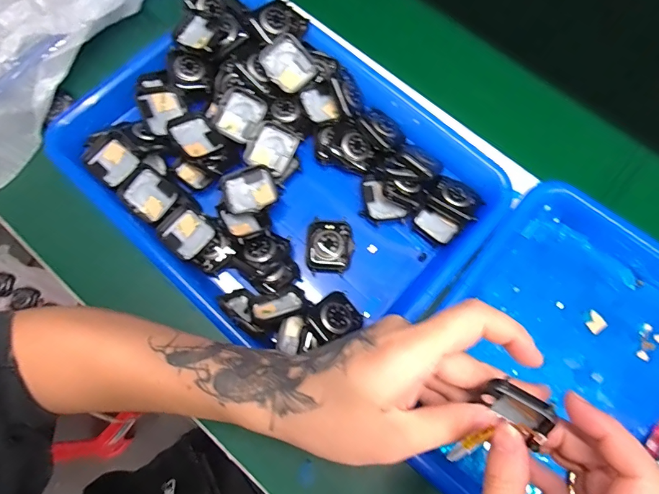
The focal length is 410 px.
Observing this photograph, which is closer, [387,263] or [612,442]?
[612,442]

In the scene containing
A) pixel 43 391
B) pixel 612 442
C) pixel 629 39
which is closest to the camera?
pixel 612 442

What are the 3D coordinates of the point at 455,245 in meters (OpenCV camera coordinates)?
(0.102, -0.001, 0.329)

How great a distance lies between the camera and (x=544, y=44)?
952 millimetres

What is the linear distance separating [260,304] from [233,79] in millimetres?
197

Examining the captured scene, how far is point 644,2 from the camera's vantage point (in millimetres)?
830

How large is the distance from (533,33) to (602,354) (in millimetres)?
884

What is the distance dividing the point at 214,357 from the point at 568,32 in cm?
106.9

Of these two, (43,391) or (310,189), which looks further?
(310,189)

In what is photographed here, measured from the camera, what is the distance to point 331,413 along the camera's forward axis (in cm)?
20.1

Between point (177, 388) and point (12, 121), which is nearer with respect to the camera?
point (177, 388)

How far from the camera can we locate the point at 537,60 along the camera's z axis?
3.221ft

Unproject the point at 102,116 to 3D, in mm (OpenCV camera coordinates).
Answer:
(-204, -117, 364)

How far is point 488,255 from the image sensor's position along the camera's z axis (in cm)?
32.0

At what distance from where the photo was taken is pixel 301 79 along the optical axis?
357 millimetres

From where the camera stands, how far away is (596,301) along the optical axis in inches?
12.88

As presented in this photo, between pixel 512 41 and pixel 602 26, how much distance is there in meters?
0.181

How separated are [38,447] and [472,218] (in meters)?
0.364

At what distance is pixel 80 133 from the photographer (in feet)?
1.169

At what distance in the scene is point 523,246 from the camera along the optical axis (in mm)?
341

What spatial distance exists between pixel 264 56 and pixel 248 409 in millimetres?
281

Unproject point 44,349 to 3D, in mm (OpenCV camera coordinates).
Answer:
(-187, 67, 266)

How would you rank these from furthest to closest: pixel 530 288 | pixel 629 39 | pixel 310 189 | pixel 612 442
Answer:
pixel 629 39, pixel 310 189, pixel 530 288, pixel 612 442
